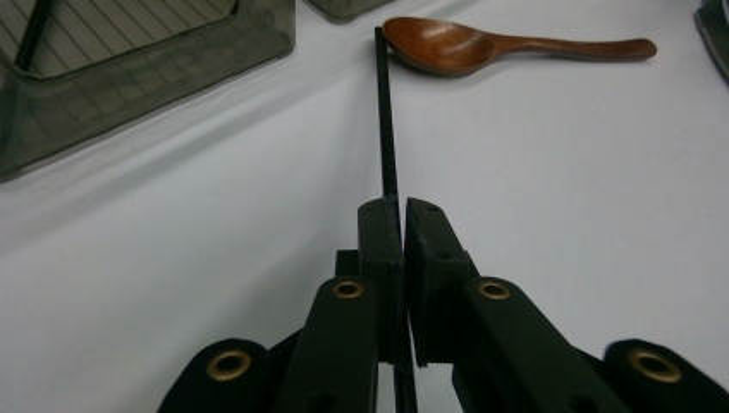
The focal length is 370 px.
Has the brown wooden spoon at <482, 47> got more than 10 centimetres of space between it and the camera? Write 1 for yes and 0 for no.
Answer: 1
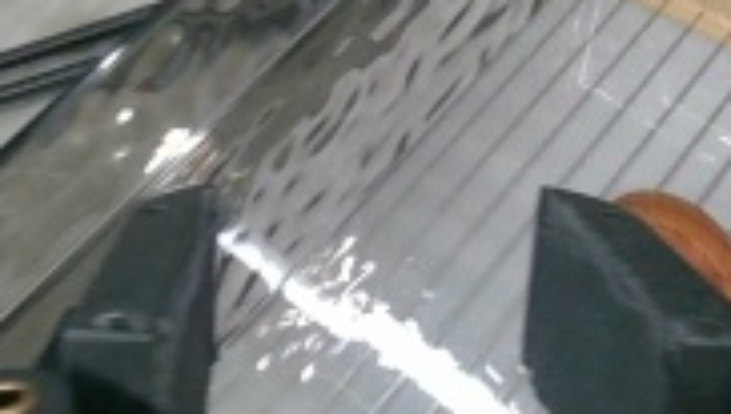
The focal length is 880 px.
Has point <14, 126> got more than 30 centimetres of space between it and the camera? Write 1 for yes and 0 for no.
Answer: 0
